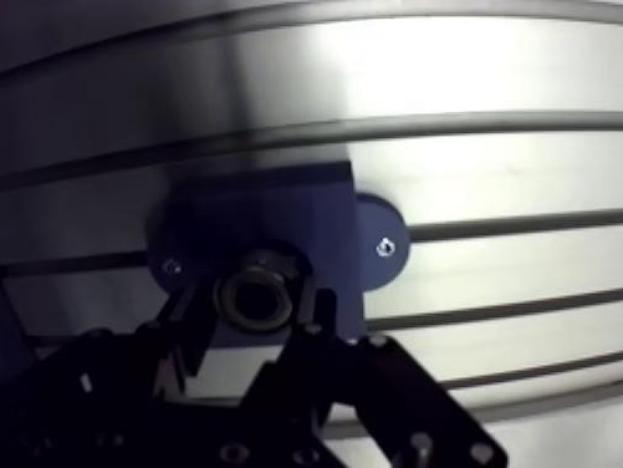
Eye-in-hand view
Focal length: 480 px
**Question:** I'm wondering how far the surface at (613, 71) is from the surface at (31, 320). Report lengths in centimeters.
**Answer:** 33cm.

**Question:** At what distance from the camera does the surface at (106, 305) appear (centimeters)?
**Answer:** 24cm.

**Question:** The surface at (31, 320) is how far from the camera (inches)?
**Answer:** 10in.

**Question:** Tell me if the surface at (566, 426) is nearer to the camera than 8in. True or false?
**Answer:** False.

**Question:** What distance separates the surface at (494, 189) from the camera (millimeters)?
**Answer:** 200mm.

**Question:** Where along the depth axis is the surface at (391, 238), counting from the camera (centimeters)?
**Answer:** 20cm.

